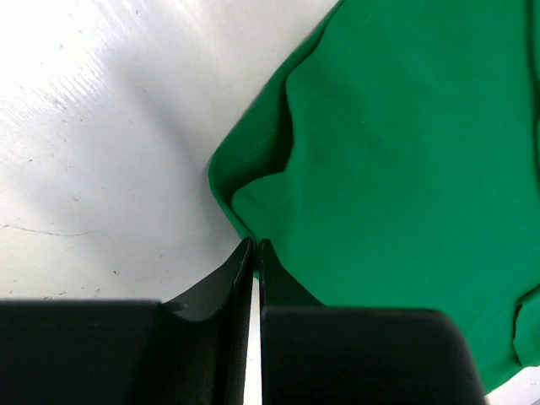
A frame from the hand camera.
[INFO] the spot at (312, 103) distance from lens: 0.164m.
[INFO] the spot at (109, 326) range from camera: 0.032m.
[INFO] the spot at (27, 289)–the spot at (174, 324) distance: 0.173m.
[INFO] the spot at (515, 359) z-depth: 0.450m.
